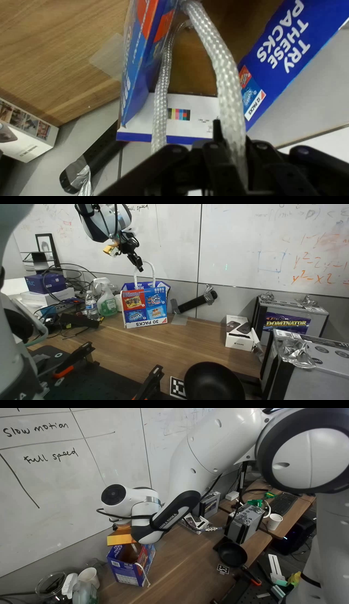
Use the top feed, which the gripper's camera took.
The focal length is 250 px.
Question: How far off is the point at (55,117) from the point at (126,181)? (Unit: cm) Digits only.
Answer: 60.1

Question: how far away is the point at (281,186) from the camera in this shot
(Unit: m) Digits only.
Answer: 0.091

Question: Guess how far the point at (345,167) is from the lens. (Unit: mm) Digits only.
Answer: 108

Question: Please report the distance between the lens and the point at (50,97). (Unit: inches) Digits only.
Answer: 22.8

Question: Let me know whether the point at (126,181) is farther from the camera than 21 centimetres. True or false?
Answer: False.

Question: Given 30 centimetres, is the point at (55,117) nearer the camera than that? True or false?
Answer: False.

